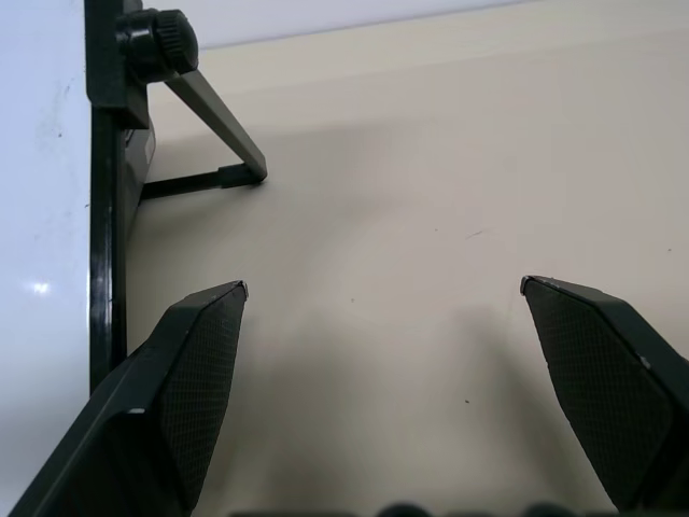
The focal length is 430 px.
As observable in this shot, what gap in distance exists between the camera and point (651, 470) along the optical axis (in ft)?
0.20

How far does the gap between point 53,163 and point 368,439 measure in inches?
4.00

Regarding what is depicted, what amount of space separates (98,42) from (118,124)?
20mm

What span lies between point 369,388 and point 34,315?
81 mm

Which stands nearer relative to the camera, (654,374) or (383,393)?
(654,374)

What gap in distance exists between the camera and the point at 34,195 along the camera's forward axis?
9.8 cm

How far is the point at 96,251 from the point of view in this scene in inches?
3.66

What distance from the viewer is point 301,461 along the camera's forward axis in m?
0.10

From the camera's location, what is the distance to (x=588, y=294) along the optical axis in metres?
0.08

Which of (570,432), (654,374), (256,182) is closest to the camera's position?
(654,374)

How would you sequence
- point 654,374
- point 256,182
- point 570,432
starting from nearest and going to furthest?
1. point 654,374
2. point 570,432
3. point 256,182

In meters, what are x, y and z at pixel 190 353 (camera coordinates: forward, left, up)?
(0.070, 0.024, -0.016)

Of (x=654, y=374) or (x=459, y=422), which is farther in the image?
(x=459, y=422)

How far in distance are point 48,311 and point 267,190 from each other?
115 millimetres

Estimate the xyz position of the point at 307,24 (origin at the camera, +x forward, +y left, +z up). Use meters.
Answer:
(0.340, 0.026, 0.188)

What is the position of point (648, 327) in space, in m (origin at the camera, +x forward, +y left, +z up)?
(0.069, -0.051, -0.012)

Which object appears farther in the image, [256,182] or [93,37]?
[256,182]

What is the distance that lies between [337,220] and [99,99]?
0.09m

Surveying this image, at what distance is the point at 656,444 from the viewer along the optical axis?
0.06 m

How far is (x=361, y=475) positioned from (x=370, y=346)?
0.118 ft

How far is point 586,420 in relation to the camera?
76 mm

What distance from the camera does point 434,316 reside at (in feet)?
0.42

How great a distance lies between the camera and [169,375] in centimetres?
6.3
